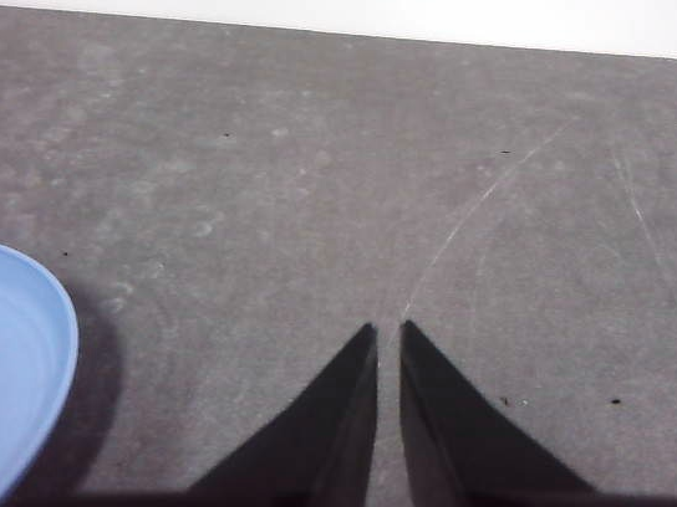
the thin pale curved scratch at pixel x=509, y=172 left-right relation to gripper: right
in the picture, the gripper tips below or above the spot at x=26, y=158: below
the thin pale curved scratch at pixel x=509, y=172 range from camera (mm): 441
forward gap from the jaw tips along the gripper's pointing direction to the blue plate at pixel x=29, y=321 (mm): 116
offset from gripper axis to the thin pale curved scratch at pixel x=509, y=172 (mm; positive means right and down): (97, 62)
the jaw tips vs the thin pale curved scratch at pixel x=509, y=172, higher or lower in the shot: lower
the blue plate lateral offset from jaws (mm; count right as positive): -162
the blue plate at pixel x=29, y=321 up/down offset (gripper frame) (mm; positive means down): 69
